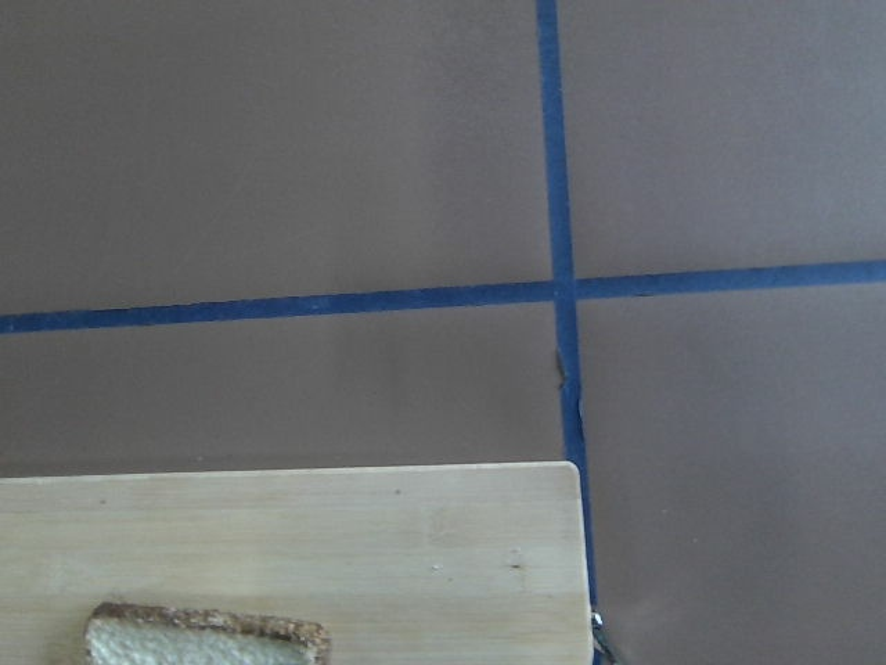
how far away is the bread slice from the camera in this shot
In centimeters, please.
roughly 29.8 cm
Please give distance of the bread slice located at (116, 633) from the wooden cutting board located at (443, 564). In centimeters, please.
roughly 15.7 cm
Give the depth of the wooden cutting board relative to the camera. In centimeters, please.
roughly 28.8 cm
